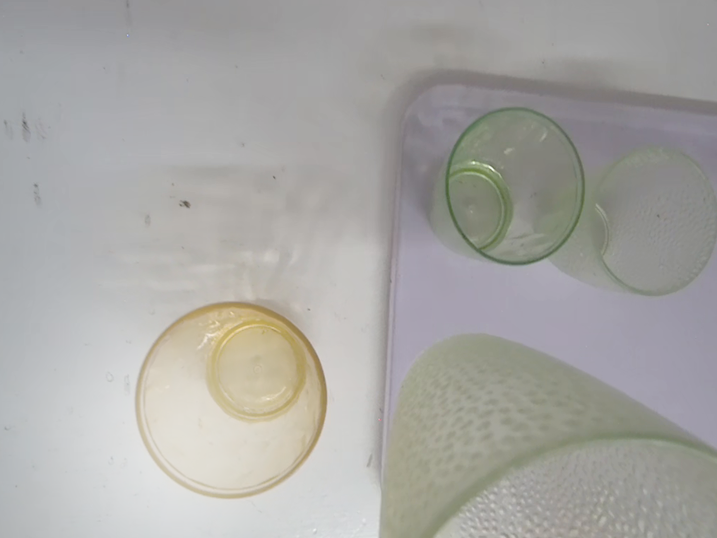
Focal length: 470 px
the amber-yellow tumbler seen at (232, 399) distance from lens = 29.9 cm
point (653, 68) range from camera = 33.3 cm
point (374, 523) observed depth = 30.6 cm
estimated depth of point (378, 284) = 31.1 cm
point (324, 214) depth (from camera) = 31.1 cm
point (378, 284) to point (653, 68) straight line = 24.0 cm
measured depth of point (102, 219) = 30.1 cm
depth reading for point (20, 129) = 29.9 cm
